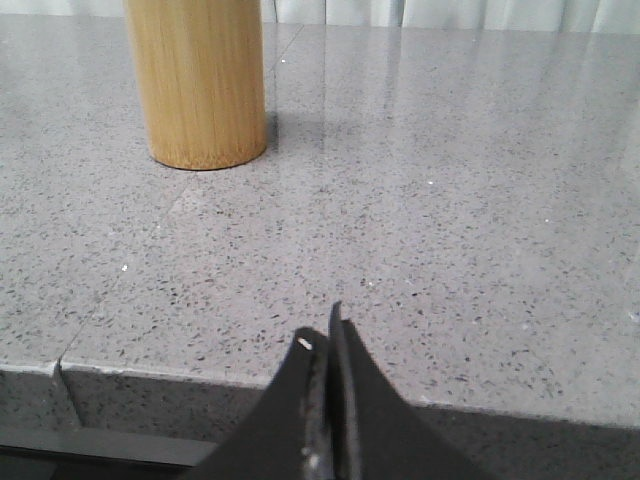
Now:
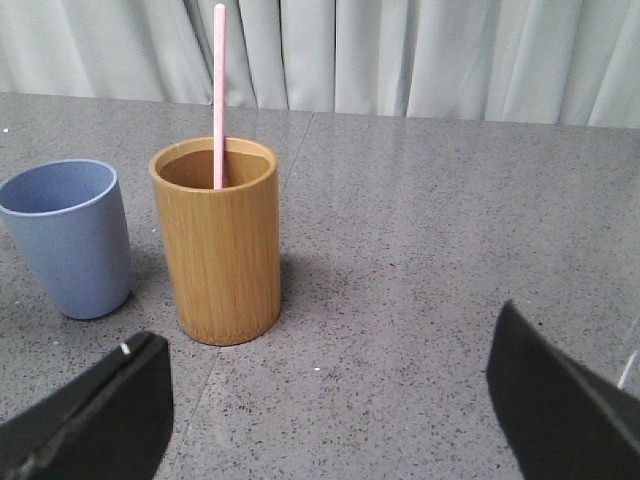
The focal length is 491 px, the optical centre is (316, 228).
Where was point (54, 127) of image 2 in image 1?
[28, 33]
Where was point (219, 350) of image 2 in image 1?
[195, 174]
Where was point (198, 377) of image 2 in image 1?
[170, 192]
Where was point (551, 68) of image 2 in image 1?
out of view
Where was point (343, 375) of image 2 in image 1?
[336, 190]
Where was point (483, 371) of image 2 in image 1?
[494, 186]
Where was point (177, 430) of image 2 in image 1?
[143, 228]
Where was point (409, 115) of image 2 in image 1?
[405, 25]
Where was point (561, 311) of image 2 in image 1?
[578, 145]
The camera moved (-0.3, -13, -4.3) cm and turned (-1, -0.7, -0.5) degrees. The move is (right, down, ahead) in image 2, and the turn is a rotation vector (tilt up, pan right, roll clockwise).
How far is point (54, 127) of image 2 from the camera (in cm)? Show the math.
Same point in image 1: (28, 33)
Lens distortion: small
Corrected for the turn = (28, 33) rotated by (1, 0.7, 0.5) degrees = (36, 22)
Disparity in y = 22 − 127 = -105 px
Pixels from centre = 22 − 228 = -206 px
Depth = (focal length × move down − pixels from centre × move ahead) ÷ disparity = (491 × (-13) − (-206) × (-4.3)) ÷ (-105) = (-6383 − 885.8) ÷ (-105) = -7268.8 ÷ (-105) = 69.2 cm
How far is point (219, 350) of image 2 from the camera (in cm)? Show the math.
Same point in image 1: (195, 174)
Lens distortion: small
Corrected for the turn = (195, 174) rotated by (1, 0.7, 0.5) degrees = (202, 164)
Disparity in y = 164 − 350 = -186 px
Pixels from centre = 164 − 228 = -64 px
Depth = (focal length × move down − pixels from centre × move ahead) ÷ disparity = (491 × (-13) − (-64) × (-4.3)) ÷ (-186) = (-6383 − 275.2) ÷ (-186) = -6658.2 ÷ (-186) = 35.8 cm
